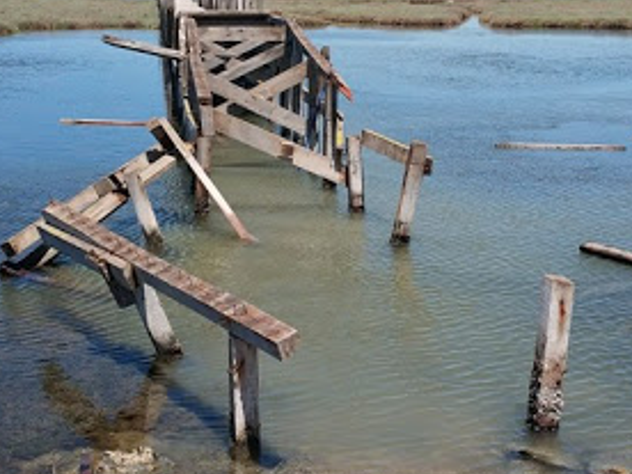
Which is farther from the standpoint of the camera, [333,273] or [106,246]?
[333,273]

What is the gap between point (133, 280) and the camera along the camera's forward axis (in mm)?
9190

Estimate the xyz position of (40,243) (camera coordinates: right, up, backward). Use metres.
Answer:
(-3.36, -0.08, -12.12)

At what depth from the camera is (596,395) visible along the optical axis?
9.19 meters

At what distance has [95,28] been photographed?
50.1 meters

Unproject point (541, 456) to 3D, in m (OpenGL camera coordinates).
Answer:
(1.70, -1.65, -7.99)

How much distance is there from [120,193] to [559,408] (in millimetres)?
6023

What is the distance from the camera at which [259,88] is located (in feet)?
57.6

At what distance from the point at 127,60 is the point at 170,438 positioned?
3213 cm

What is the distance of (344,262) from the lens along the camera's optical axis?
13.3 m

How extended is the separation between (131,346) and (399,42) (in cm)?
3772

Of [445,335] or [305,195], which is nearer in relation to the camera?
[445,335]

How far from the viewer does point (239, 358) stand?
7.78 meters

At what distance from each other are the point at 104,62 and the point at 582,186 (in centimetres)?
2389

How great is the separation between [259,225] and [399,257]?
2.69 metres

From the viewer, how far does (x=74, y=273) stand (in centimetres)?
1262

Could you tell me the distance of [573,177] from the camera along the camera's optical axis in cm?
1859

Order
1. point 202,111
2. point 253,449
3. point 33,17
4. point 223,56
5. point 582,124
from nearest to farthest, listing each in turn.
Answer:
point 253,449, point 202,111, point 223,56, point 582,124, point 33,17

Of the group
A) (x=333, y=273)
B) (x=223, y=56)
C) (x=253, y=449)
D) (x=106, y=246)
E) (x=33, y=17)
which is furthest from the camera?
(x=33, y=17)

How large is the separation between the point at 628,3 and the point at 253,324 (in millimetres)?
63775

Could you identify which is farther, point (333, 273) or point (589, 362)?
point (333, 273)

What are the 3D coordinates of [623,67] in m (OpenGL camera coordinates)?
(11.05, 6.13, -36.35)

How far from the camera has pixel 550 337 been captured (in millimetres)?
8144
